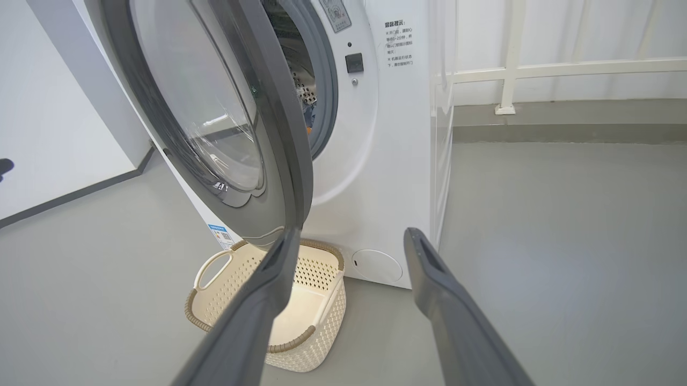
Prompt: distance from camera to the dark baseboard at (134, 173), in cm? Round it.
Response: Approximately 130 cm.

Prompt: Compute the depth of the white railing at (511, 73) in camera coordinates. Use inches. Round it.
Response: Approximately 36 in.

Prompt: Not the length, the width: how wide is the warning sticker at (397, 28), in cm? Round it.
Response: Approximately 3 cm.

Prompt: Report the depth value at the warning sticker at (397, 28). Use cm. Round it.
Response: Approximately 29 cm.

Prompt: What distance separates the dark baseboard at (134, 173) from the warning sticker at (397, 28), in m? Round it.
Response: Approximately 1.52 m.

